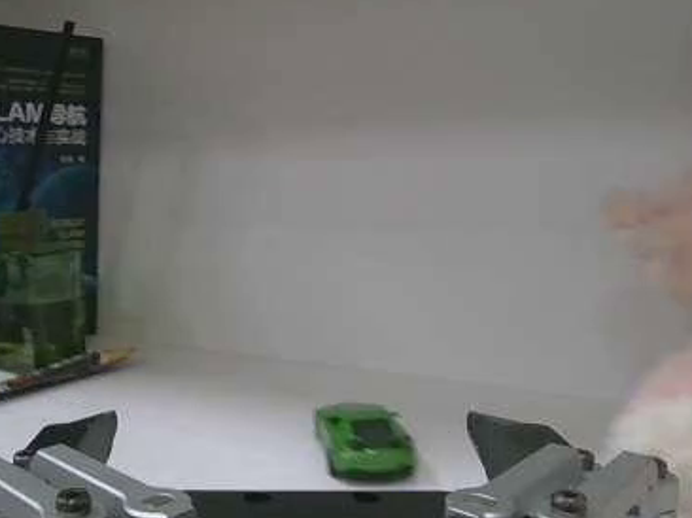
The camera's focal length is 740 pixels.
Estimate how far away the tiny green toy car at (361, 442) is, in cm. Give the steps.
Real size: about 4.1 cm
Edges: (320, 442), (411, 442)
Apparent size = 411 - 320 = 91 px
Distance = focal length * real size / apparent size = 740 * 4.1 / 91 = 33.3 cm
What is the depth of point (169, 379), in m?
0.501
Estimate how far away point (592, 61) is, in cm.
40.3
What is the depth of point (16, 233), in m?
0.522
